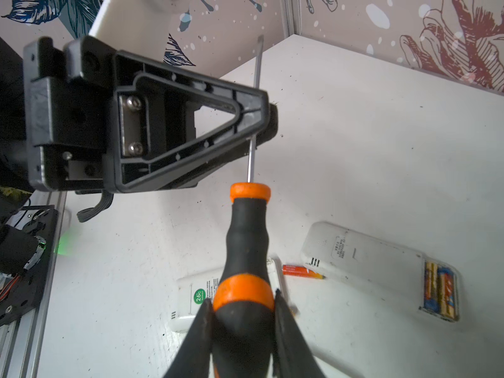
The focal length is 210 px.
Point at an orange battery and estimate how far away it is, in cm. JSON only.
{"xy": [289, 269], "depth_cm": 23.9}
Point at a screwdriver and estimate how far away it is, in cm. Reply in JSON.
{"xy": [243, 301], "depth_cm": 7.5}
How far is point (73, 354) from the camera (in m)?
0.263
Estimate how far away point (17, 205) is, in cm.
17.1
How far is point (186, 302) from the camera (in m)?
0.241
